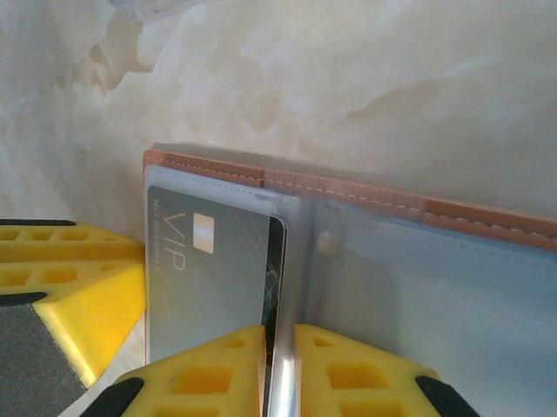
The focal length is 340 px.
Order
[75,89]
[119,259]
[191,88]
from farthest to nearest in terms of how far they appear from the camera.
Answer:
[75,89]
[119,259]
[191,88]

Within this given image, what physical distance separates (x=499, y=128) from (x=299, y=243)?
0.162 ft

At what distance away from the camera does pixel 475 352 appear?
7.0 centimetres

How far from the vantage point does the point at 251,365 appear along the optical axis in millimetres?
68

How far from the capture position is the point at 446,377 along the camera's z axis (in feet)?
0.24

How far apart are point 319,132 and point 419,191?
1.12 inches

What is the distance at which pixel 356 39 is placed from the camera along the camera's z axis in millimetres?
78

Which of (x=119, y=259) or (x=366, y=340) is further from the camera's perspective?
(x=119, y=259)

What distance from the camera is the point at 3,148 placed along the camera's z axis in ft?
0.76

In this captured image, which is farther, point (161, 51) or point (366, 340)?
point (161, 51)

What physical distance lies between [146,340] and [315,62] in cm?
11.6

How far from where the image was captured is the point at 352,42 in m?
0.08

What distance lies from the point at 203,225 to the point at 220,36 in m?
0.06

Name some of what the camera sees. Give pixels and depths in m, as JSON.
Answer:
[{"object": "vip card", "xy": [213, 278], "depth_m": 0.102}]

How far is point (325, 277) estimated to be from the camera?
0.294 ft

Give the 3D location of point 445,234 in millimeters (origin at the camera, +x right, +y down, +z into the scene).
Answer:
(35, 5, 71)

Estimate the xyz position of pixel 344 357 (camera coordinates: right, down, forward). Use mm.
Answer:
(14, 31, 72)

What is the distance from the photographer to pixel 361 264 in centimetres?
8.4
